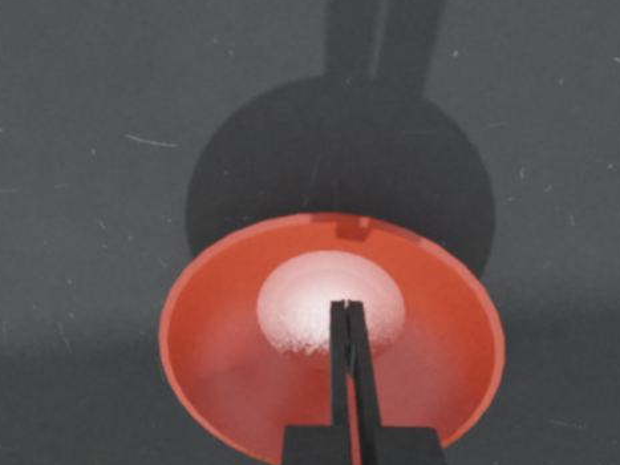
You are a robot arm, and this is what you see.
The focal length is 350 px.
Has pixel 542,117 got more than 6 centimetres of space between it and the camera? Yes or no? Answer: yes
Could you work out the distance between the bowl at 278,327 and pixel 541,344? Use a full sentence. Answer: Pixel 541,344 lies at a distance from the bowl at 278,327 of about 12.7 centimetres.
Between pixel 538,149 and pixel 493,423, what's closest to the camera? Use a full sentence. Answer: Of pixel 538,149 and pixel 493,423, nearest the camera position is pixel 538,149.
